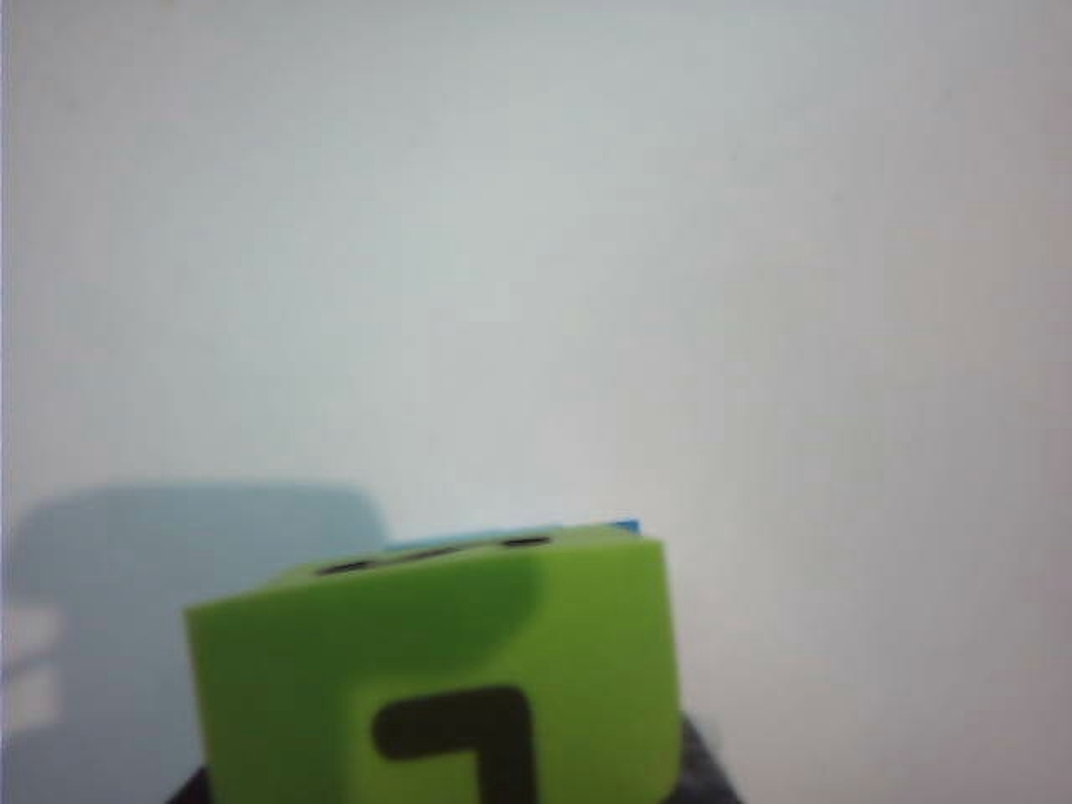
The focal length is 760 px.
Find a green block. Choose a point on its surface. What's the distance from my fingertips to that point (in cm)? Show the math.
Where the fingertips would meet: at (475, 708), depth ≈ 9.5 cm
Green block: at (489, 670), depth ≈ 7.8 cm
Ahead = object depth - fingertip depth = 7.8 - 9.5 = -1.7 cm
Right of the fingertips ≈ 0.3 cm
Down from the fingertips ≈ -1.1 cm
Total distance = sqrt(ahead^2 + right^2 + down^2) = sqrt((-1.7)^2 + 0.3^2 + (-1.1)^2) = 2.0 cm
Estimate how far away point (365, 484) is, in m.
0.19
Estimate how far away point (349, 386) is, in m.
0.20
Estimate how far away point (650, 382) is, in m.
0.21
